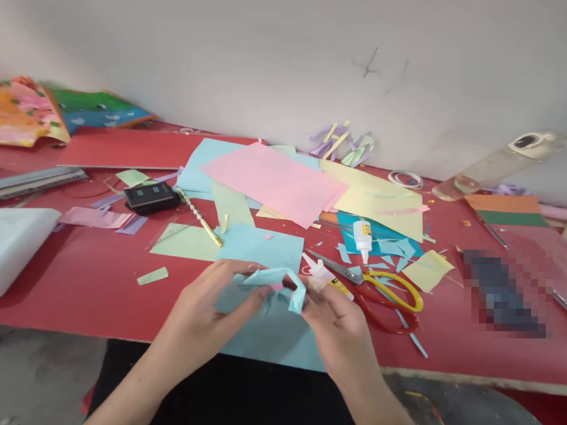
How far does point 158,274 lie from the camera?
0.801 ft

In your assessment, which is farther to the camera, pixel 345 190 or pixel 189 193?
pixel 345 190

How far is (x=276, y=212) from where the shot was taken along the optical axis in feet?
1.165

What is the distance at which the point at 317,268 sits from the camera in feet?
0.911

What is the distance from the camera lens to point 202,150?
40.9 centimetres

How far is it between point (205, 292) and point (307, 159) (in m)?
0.461

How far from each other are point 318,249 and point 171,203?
27.2 cm

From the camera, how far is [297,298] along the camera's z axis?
0.182 m

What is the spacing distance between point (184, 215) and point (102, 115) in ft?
1.307

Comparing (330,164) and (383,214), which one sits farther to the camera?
(330,164)

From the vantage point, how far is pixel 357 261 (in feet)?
1.077

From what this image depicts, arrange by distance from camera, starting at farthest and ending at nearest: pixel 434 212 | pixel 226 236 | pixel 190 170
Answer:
pixel 434 212, pixel 190 170, pixel 226 236

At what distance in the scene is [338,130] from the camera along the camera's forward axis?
45.9 cm

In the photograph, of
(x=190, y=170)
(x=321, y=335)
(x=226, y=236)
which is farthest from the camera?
(x=190, y=170)

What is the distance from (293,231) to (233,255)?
0.117 metres

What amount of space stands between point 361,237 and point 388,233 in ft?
0.272

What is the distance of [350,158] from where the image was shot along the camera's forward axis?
0.507m

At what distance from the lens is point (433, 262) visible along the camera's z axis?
0.364m

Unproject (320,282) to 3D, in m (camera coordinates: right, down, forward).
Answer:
(0.040, 0.103, 0.207)

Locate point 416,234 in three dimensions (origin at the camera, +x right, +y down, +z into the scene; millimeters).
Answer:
(281, 62, 407)

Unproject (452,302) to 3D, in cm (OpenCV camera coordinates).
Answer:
(27.5, 19.6, 31.7)

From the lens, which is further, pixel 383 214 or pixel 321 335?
pixel 383 214

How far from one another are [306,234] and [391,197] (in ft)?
0.918
